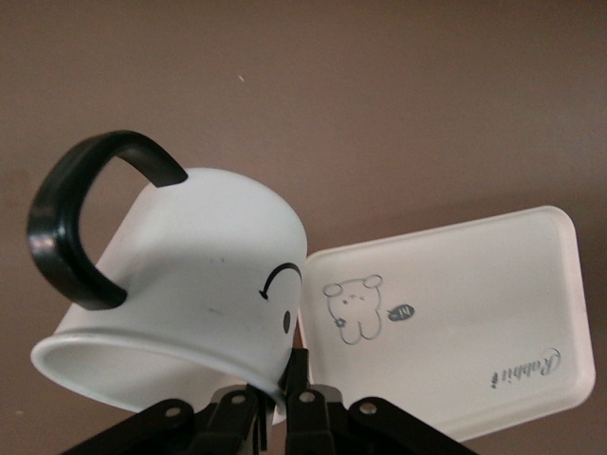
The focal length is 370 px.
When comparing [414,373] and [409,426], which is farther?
[414,373]

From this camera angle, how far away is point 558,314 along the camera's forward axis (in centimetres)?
39.5

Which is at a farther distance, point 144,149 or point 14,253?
point 14,253

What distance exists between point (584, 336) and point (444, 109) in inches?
11.33

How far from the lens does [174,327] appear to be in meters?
0.110

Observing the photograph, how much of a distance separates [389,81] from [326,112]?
7.2cm

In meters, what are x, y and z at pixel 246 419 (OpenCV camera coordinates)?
(-0.018, 0.055, 0.106)

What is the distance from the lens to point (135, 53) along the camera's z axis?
32.6cm

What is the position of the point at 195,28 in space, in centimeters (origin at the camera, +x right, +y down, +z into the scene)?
(-10.1, -18.6, 33.4)

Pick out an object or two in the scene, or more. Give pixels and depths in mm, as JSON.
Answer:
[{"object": "thin black handle", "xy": [56, 227], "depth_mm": 88}]

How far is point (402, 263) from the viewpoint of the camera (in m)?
0.366

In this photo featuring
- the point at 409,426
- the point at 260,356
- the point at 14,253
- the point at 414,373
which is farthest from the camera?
the point at 414,373

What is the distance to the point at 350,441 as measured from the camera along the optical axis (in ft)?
0.350

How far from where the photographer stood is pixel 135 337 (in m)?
0.106

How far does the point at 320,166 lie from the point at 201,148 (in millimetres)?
111

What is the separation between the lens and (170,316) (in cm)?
11.3

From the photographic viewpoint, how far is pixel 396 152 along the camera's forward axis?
0.365m

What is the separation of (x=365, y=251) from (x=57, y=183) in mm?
296
